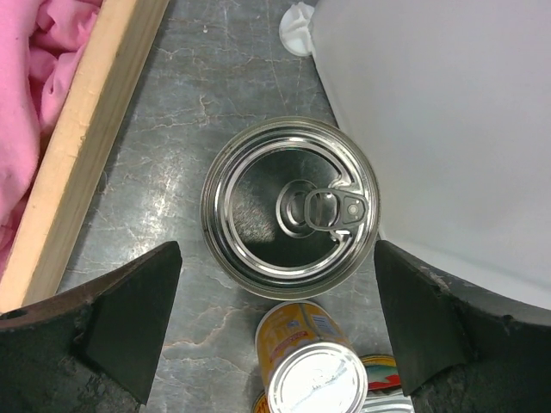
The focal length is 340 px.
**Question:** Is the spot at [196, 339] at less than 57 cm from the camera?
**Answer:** yes

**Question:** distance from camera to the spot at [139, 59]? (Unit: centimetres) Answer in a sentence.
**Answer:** The spot at [139, 59] lies at roughly 22.1 cm from the camera.

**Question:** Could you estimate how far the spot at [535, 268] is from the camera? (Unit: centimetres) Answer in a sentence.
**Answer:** The spot at [535, 268] appears at a camera distance of 13.3 cm.

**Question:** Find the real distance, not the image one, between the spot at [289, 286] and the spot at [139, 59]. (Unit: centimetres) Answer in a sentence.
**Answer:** Measured in 3D, the distance from the spot at [289, 286] to the spot at [139, 59] is 17.8 cm.

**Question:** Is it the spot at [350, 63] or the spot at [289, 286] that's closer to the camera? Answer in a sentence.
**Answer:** Comparing the spot at [350, 63] with the spot at [289, 286], the nearer to the camera is the spot at [289, 286].

